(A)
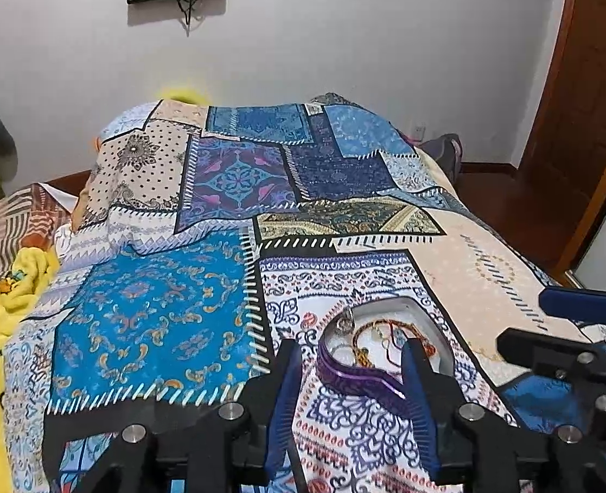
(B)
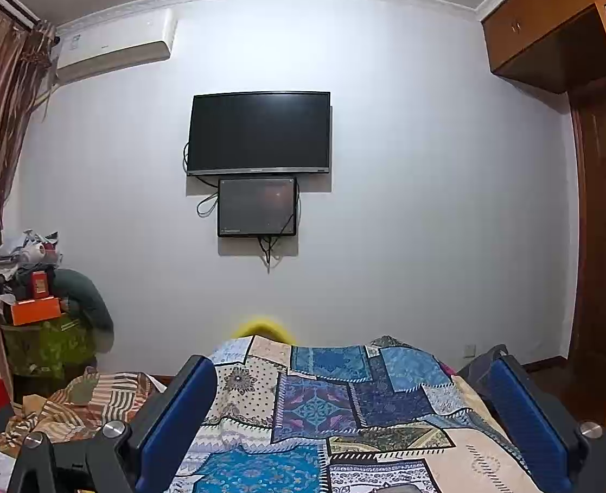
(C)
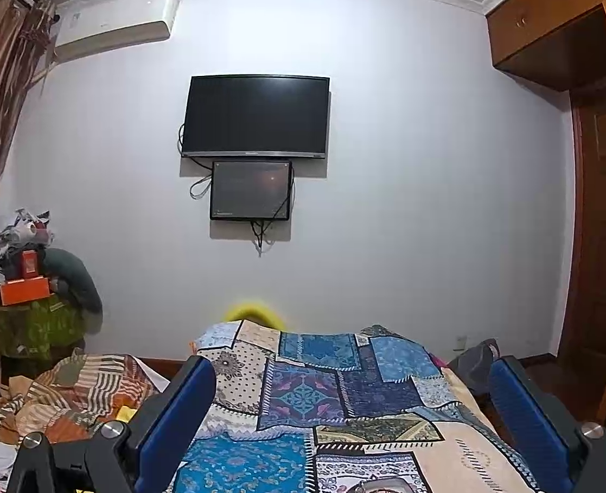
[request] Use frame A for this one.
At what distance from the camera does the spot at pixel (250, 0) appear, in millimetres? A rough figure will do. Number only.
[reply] 1115
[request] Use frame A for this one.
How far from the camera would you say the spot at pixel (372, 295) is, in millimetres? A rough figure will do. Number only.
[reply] 322
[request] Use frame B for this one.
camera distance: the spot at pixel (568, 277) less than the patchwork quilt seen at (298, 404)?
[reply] no
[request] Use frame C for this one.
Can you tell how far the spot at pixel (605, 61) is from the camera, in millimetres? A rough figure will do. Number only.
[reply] 1094
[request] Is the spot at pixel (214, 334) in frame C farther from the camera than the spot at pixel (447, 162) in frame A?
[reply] no
